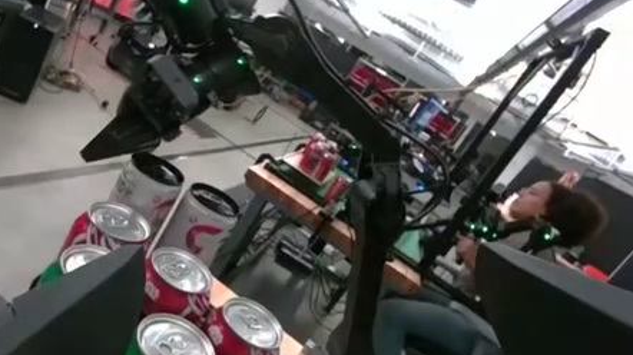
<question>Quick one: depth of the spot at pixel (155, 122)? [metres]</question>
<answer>~0.447 metres.</answer>
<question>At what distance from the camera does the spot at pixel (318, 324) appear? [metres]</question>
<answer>~2.554 metres.</answer>
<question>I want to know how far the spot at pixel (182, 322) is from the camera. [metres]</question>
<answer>~0.309 metres.</answer>
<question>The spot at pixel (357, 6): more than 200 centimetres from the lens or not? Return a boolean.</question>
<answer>True</answer>
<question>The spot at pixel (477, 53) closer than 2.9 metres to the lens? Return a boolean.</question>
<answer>False</answer>
